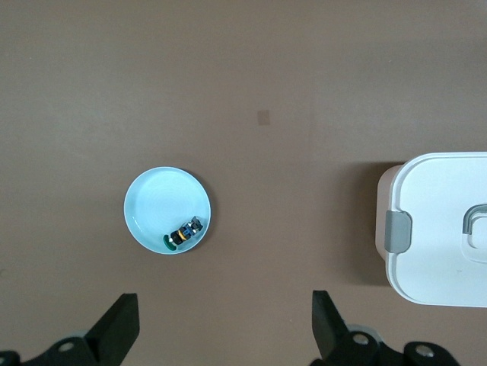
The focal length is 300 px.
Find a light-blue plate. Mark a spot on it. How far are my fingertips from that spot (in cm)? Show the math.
Where the fingertips would meet: at (227, 298), depth ≈ 16.4 cm
Light-blue plate: at (164, 197), depth ≈ 62.6 cm
Ahead = object depth - fingertip depth = 62.6 - 16.4 = 46.2 cm
Right of the fingertips ≈ -16.2 cm
Down from the fingertips ≈ -3.8 cm
Total distance = sqrt(ahead^2 + right^2 + down^2) = sqrt(46.2^2 + (-16.2)^2 + (-3.8)^2) = 49.1 cm
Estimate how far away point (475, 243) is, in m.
0.439
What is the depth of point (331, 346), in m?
0.114
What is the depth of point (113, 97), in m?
0.615
